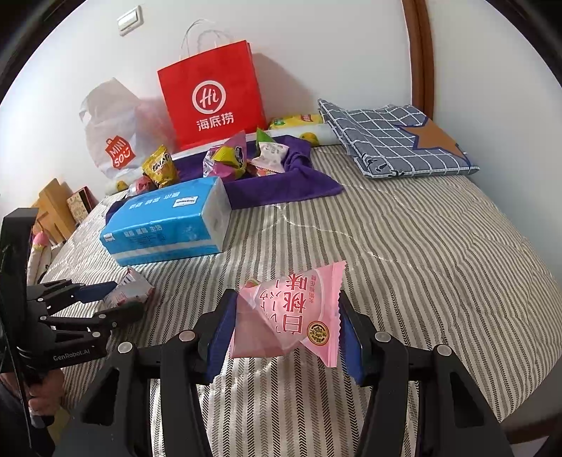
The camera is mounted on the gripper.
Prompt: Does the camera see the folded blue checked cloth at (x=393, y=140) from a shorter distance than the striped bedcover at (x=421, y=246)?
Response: no

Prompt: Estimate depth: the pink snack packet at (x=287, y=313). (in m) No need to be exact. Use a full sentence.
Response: Relative to the camera, the pink snack packet at (x=287, y=313) sits at a depth of 0.11 m.

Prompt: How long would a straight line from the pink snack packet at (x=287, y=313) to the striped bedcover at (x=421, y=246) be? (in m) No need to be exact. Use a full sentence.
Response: A straight line from the pink snack packet at (x=287, y=313) to the striped bedcover at (x=421, y=246) would be 0.16 m long.

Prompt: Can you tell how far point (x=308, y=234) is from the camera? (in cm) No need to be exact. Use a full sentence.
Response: Relative to the camera, point (x=308, y=234) sits at a depth of 22 cm.

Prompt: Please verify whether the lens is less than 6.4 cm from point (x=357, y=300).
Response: no

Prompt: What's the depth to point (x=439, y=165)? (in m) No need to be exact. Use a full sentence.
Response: In this image, the depth of point (x=439, y=165) is roughly 0.28 m.

